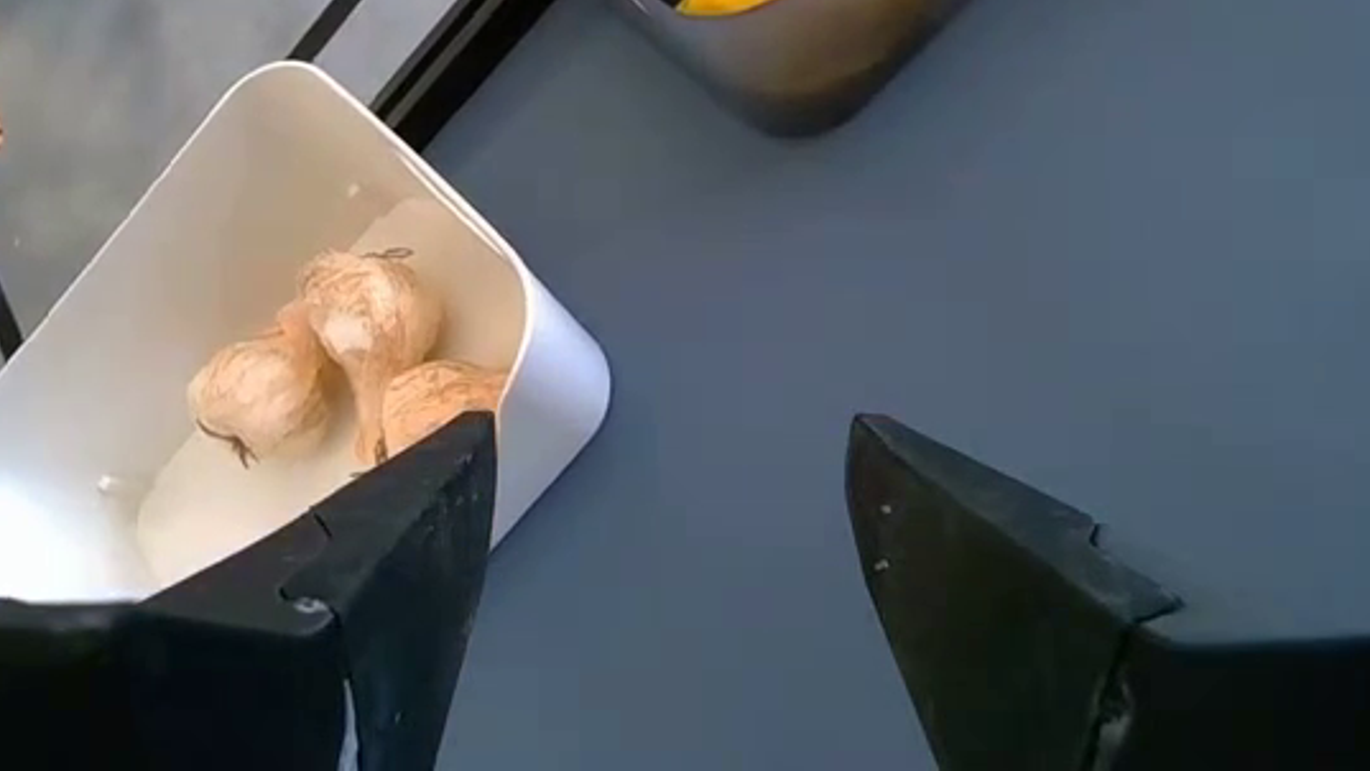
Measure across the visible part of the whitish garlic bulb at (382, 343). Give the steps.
Real size: about 3.7 cm
Edges: (337, 364), (442, 316)
Size in the image = sqrt((442 - 337)^2 + (364 - 316)^2) = 115 px
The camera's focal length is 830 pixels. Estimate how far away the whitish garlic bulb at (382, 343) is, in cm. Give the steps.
Distance = focal length * real size / size in the image = 830 * 3.7 / 115 = 26.7 cm
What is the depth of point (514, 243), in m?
0.303
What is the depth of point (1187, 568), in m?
0.193
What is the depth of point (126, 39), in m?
2.120
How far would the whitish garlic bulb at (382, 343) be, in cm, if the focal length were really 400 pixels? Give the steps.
Distance = focal length * real size / size in the image = 400 * 3.7 / 115 = 12.9 cm
